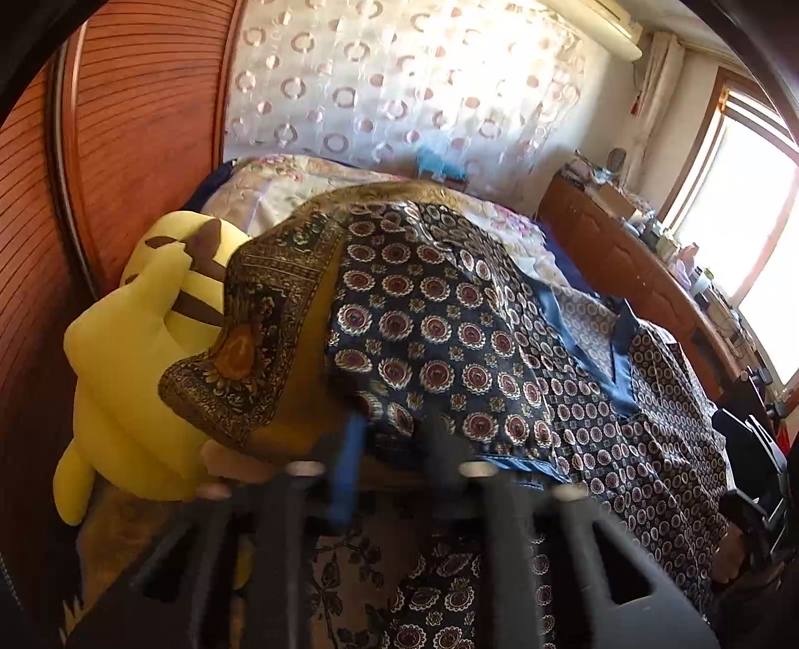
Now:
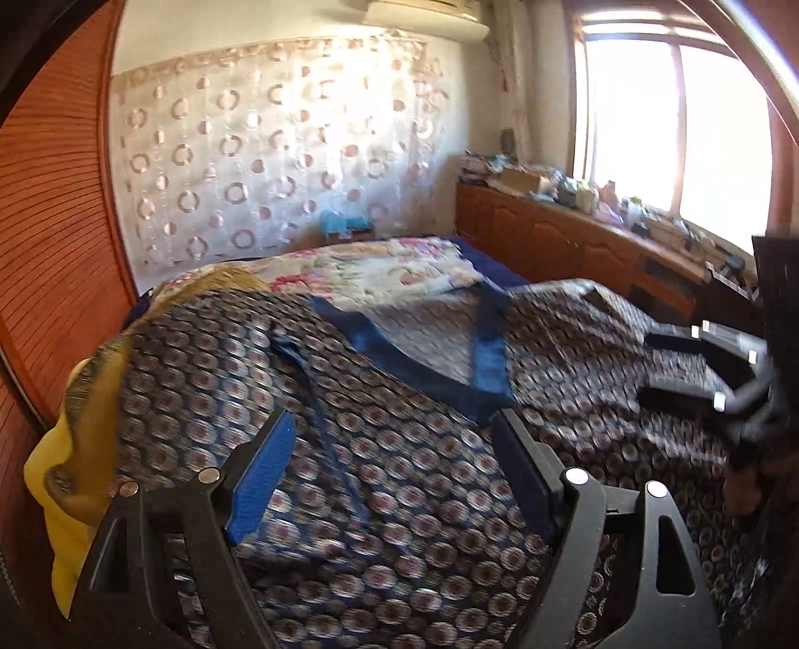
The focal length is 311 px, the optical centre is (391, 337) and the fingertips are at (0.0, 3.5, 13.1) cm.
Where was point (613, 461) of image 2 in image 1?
[677, 479]
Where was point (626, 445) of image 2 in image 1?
[684, 471]
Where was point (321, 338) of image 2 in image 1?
[524, 298]
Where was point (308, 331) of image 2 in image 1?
[516, 286]
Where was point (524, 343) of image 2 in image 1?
[638, 366]
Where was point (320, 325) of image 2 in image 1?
[522, 284]
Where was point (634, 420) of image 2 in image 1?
[687, 456]
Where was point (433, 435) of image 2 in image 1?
[600, 417]
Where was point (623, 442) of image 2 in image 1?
[683, 469]
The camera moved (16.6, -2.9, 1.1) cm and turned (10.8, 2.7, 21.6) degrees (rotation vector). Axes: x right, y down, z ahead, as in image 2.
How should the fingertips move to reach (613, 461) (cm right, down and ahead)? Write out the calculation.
Match in image 1: (677, 479)
Lens distortion: too large to triangulate
Estimated depth ≈ 17.6 cm
Right of the camera ≈ 16.8 cm
Down from the camera ≈ 9.3 cm
Offset = (right, down, depth) - fingertips = (16.8, 9.3, 17.6) - (0.0, 3.5, 13.1) = (16.8, 5.8, 4.5) cm
If I closed now, would that point be between the fingertips? no
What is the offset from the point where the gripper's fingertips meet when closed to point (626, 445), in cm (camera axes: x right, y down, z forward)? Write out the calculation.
Match in image 1: (684, 471)
Lens distortion: too large to triangulate
Estimated depth ≈ 18.3 cm
Right of the camera ≈ 18.8 cm
Down from the camera ≈ 8.6 cm
Offset = (right, down, depth) - fingertips = (18.8, 8.6, 18.3) - (0.0, 3.5, 13.1) = (18.8, 5.1, 5.2) cm
If I closed now, would that point be between the fingertips? no
